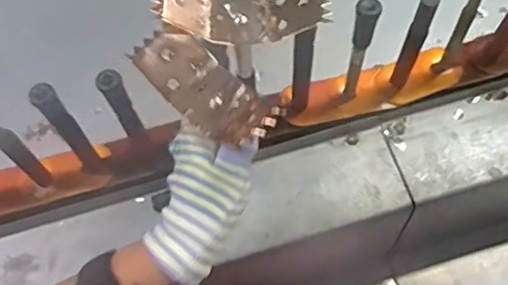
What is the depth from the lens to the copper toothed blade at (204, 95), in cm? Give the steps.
Opposite edges: (146, 38), (262, 138)
Actual span across the view ≈ 10.2 cm
Span in the image = sqrt((262 - 146)^2 + (138 - 38)^2) = 153 px
Focal length ≈ 590 px
Depth = focal length * actual span / span in the image = 590 * 10.2 / 153 = 39.3 cm
